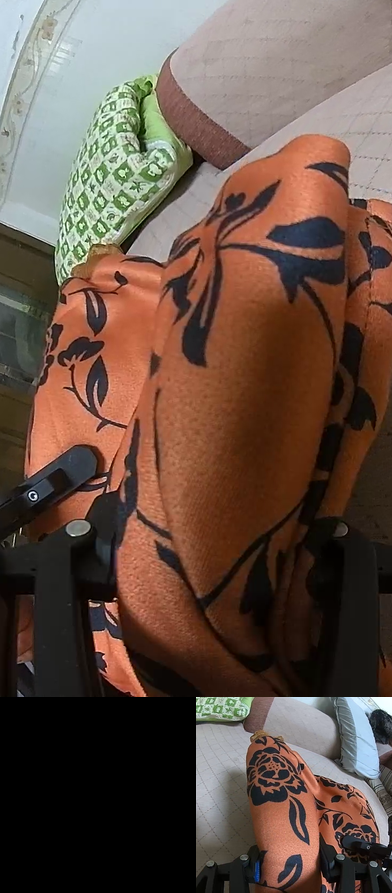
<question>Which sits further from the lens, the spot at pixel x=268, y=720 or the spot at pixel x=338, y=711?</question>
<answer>spot at pixel x=338, y=711</answer>
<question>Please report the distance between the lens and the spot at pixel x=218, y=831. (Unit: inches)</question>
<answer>6.6</answer>
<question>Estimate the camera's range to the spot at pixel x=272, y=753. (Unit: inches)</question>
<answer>5.4</answer>
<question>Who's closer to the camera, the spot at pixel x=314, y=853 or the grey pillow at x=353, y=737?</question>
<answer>spot at pixel x=314, y=853</answer>
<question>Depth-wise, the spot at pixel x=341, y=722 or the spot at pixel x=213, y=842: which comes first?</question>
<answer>spot at pixel x=213, y=842</answer>
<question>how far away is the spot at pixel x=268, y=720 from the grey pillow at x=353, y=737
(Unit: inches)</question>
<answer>17.4</answer>
